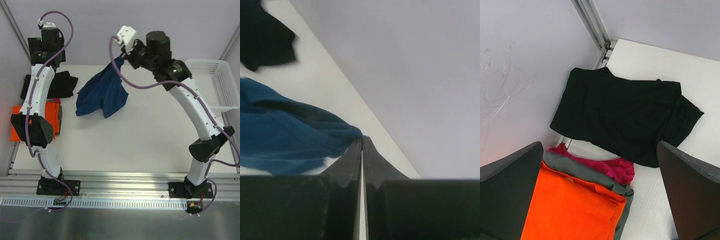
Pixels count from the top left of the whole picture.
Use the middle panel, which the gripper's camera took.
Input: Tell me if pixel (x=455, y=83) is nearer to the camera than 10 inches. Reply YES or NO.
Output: NO
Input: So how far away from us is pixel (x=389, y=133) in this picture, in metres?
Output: It's roughly 0.681 metres from the lens.
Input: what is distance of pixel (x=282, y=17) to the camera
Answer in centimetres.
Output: Pixel (x=282, y=17) sits about 67.7 centimetres away.
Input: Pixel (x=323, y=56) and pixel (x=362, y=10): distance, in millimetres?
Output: They're about 226 millimetres apart.
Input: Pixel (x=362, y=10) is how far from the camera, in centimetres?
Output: 52.3 centimetres from the camera.
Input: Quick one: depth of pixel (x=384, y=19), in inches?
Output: It's about 19.3 inches away.
